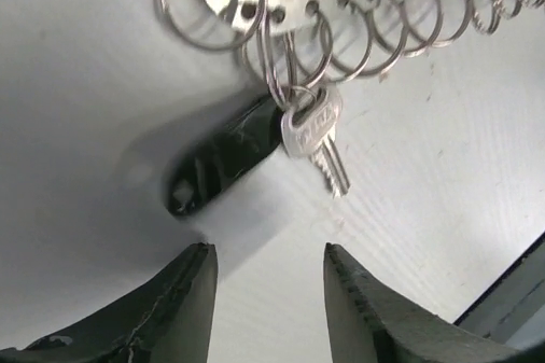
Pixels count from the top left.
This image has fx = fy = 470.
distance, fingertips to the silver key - 0.043 m
